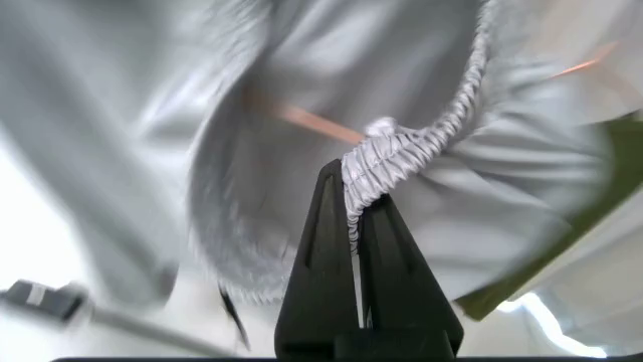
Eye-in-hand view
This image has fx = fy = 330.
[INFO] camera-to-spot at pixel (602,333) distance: 120.1 cm.
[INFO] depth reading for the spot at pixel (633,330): 109.9 cm.
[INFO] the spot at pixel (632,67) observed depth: 78.2 cm.
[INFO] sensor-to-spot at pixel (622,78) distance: 80.4 cm.
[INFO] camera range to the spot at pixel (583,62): 84.0 cm.
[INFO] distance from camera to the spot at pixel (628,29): 75.7 cm.
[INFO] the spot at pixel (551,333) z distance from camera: 124.0 cm.
